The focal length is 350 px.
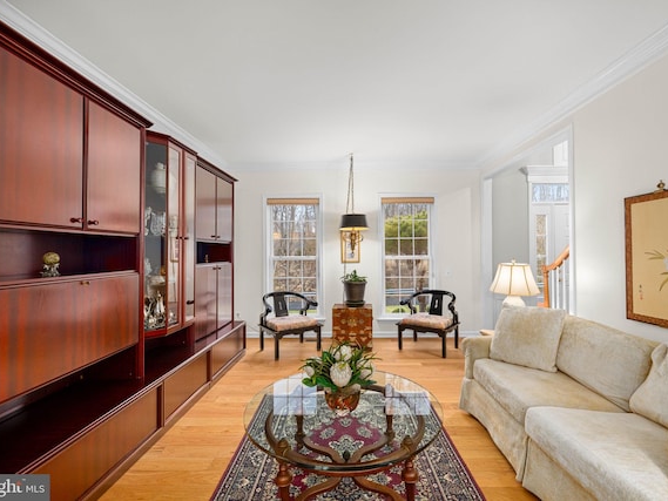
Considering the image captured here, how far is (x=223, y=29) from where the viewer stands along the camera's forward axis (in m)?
2.13

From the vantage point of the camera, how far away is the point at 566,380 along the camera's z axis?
2.29 metres

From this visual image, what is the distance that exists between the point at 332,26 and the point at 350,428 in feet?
7.66

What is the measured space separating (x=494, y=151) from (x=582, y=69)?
1977 mm

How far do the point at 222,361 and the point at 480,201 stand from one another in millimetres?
4139

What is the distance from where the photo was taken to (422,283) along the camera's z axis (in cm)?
528

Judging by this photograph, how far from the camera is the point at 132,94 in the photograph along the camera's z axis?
301 centimetres

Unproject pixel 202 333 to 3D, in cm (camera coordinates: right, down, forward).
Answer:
(-133, 85, 356)

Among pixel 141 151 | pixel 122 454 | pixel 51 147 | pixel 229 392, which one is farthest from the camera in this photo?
pixel 229 392

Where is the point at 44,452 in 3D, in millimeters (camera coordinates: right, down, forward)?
(-1315, 917, 1616)

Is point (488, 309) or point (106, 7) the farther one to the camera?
point (488, 309)

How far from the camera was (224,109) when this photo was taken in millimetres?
3341

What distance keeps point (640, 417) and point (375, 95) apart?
9.27 ft

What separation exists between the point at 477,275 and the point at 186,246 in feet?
13.2

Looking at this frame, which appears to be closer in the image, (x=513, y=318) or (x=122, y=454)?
(x=122, y=454)

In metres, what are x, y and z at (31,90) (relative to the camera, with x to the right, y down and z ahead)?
(-1.42, -0.75, 1.67)

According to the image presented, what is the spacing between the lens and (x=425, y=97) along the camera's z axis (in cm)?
302

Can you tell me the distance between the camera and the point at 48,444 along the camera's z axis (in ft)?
5.51

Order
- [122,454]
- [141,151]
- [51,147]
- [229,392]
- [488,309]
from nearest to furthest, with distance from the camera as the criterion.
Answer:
[51,147] < [122,454] < [141,151] < [229,392] < [488,309]

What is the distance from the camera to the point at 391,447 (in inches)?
67.9

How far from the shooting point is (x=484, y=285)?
5.05 metres

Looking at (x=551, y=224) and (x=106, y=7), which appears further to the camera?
(x=551, y=224)

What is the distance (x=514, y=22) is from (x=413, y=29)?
590mm
